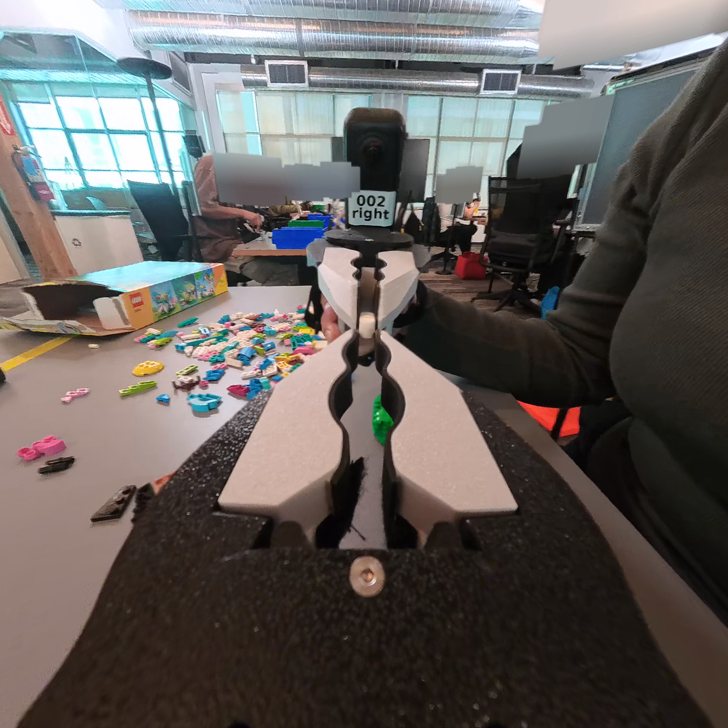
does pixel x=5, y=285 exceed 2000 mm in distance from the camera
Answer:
yes
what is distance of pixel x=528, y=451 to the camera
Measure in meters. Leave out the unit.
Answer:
0.077
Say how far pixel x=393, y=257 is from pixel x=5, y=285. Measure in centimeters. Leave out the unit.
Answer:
541.3
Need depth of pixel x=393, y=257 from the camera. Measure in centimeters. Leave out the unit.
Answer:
21.1
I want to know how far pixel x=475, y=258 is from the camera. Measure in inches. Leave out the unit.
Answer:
152.2
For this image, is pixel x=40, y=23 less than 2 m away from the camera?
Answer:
no
